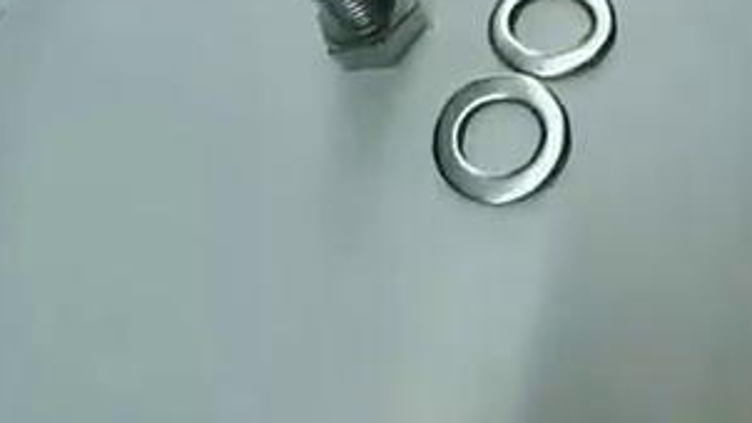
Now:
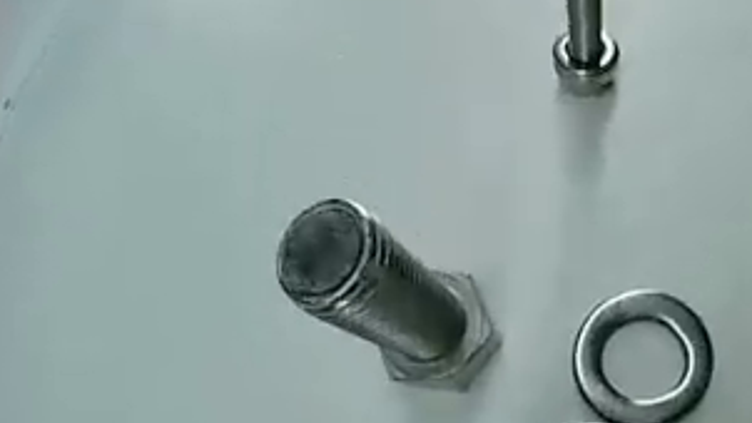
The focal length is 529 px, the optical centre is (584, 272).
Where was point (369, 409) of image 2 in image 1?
[312, 101]
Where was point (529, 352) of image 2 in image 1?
[452, 31]
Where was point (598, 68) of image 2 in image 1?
out of view
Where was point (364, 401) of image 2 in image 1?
[309, 97]
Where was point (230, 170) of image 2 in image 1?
out of view
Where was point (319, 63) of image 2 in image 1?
out of view
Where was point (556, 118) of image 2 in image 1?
out of view
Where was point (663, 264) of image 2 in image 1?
out of view
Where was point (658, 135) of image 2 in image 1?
out of view
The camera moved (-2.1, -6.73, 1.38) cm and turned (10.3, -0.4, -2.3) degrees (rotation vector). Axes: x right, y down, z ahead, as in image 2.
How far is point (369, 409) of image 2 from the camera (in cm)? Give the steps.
Match in image 1: (312, 101)
Lens distortion: too large to triangulate
Estimated depth ~ 13.4 cm
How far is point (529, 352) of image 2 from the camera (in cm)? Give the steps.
Match in image 1: (452, 31)
Lens distortion: too large to triangulate
Estimated depth ~ 13.8 cm
